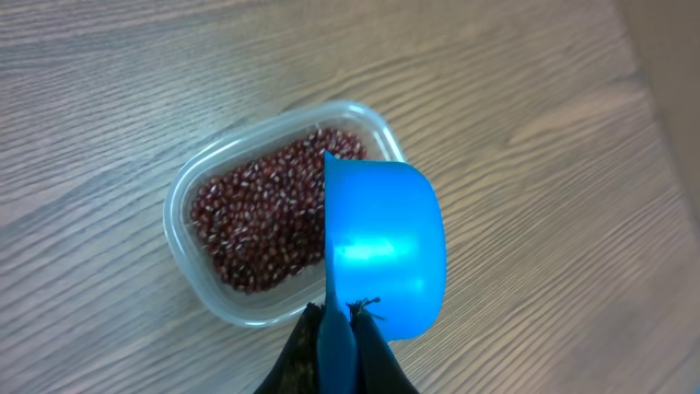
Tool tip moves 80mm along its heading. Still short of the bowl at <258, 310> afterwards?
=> yep
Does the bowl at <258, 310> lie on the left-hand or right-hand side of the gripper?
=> left
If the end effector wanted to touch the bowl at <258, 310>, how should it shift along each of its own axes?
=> 56mm left, 86mm down and 99mm forward
